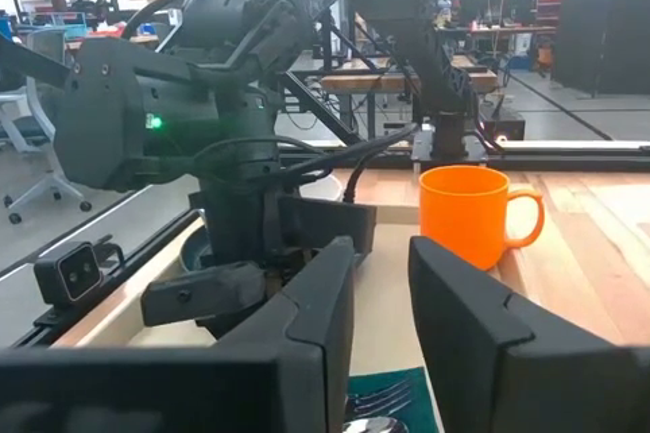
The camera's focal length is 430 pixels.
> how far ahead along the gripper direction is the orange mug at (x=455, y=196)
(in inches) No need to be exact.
About 11 in along the axis.
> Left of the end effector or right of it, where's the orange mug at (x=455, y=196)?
Pretty sure it's right.
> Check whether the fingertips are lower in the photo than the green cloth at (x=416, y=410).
No.
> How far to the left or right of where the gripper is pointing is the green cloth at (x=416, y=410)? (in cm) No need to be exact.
Roughly 3 cm to the right for the green cloth at (x=416, y=410).
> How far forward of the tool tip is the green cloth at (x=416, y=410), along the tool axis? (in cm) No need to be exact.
About 11 cm along the axis.
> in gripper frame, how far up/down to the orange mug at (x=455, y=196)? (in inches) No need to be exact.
The gripper's vertical error to the orange mug at (x=455, y=196), expressed in its own frame, is 4 in down.
